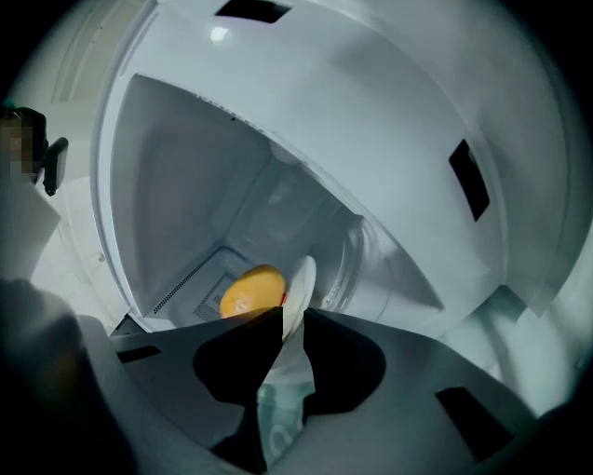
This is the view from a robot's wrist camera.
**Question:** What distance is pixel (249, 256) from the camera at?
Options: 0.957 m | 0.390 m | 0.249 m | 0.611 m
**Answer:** 0.390 m

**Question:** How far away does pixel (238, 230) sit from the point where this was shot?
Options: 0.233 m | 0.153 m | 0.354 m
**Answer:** 0.354 m

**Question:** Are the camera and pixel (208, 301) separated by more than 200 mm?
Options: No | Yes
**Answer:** Yes

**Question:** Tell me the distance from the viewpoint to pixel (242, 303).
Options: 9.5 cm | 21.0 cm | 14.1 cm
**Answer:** 14.1 cm

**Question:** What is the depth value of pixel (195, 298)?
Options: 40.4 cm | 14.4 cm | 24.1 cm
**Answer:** 24.1 cm

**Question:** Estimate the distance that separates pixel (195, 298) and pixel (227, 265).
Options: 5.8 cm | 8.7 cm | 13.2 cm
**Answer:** 13.2 cm

